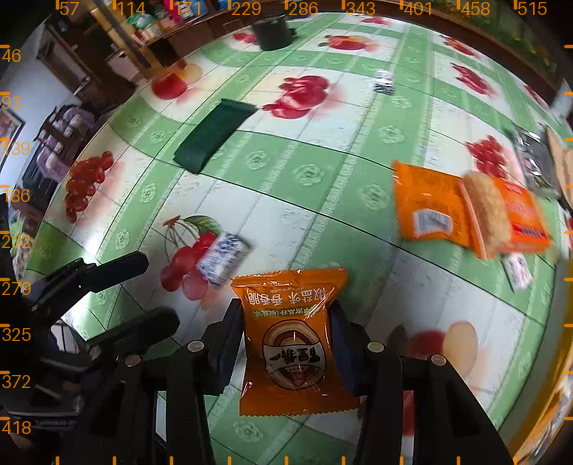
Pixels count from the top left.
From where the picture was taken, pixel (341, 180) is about 16 cm away.
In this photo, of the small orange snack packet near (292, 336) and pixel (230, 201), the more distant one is pixel (230, 201).
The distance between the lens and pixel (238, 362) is 13 cm.
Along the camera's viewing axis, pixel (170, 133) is 22 cm out.
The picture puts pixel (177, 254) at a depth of 17 cm.
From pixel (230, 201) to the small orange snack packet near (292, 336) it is 12 cm.
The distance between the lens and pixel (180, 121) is 23 cm.
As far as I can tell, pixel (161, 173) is 21 cm from the camera.
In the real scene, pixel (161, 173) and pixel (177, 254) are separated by 10 cm, point to point.
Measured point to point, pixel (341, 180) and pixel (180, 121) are 22 cm apart.
